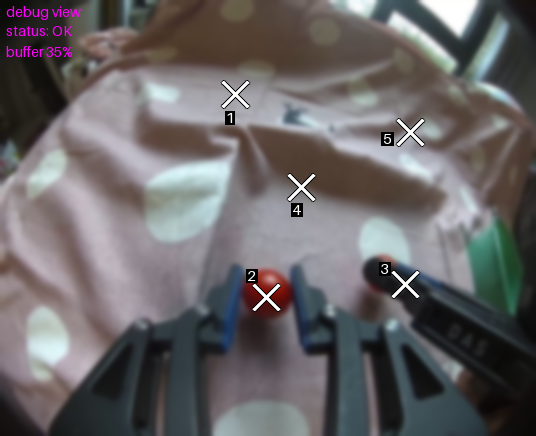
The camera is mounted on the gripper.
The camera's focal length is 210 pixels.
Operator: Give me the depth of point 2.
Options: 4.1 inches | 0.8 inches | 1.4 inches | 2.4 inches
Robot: 4.1 inches
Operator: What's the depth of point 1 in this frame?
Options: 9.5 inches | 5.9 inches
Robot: 9.5 inches
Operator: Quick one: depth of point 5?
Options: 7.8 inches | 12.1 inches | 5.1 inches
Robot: 12.1 inches
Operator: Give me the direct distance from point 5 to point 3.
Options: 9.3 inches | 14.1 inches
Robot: 14.1 inches
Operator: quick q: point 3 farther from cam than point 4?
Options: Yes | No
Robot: No
